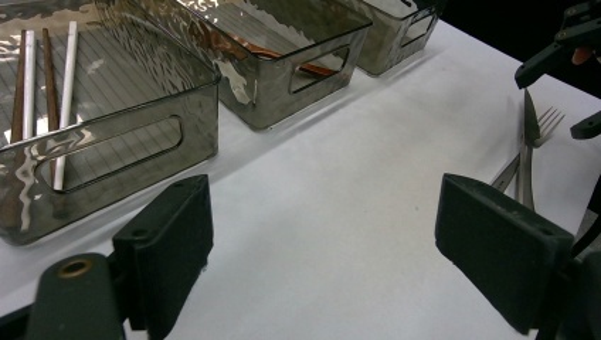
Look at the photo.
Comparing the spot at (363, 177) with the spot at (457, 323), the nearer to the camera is the spot at (457, 323).
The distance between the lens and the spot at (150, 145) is 25.4 cm.
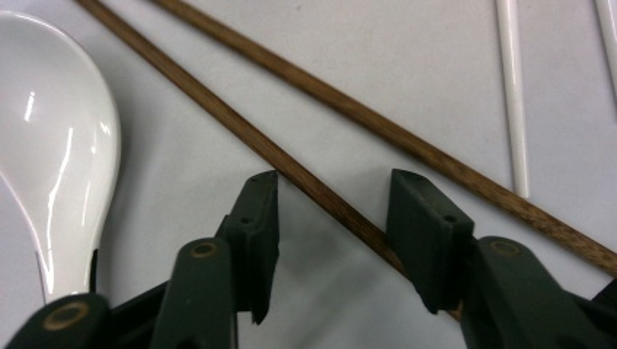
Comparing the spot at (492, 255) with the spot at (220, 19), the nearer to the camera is the spot at (492, 255).
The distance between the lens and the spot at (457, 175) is 10.5 cm.
